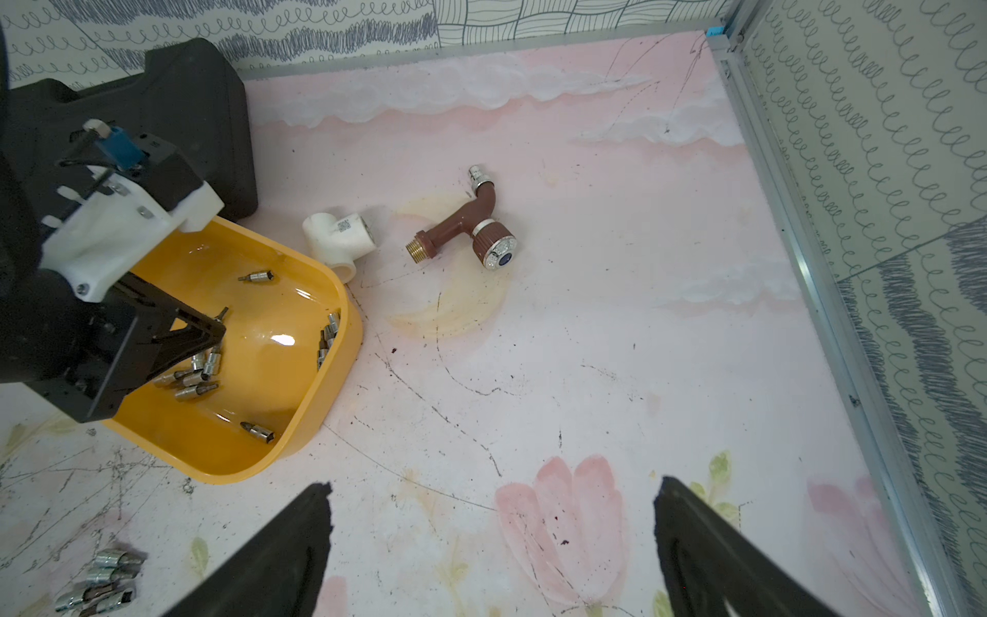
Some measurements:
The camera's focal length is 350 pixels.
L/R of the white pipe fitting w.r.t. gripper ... left
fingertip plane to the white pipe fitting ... 25 centimetres
